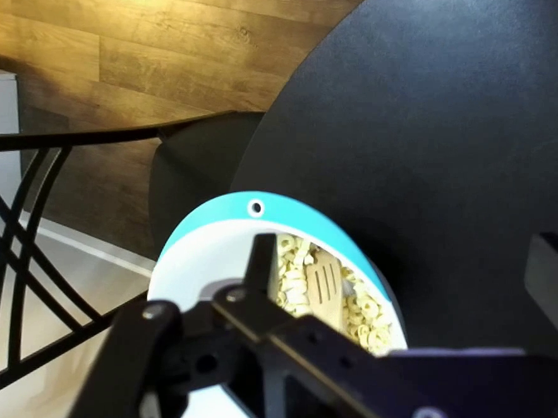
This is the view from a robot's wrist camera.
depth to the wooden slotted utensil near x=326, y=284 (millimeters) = 546
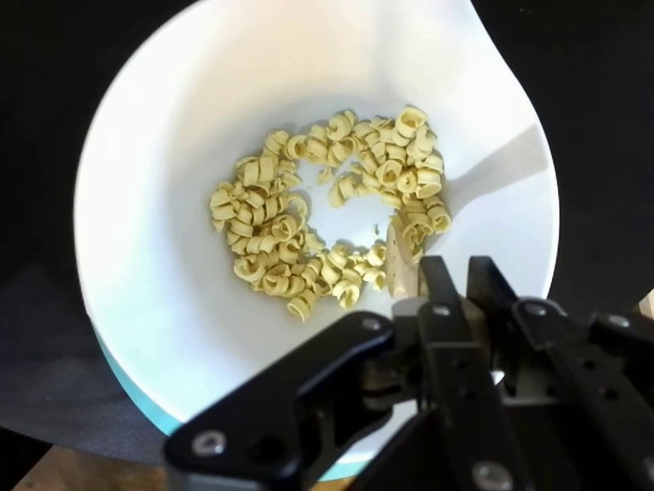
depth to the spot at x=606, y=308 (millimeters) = 446
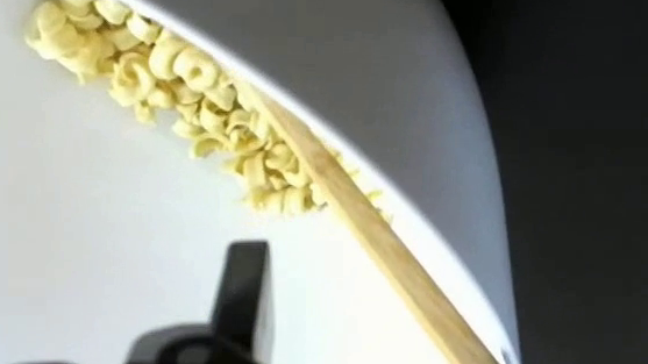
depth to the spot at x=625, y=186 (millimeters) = 375
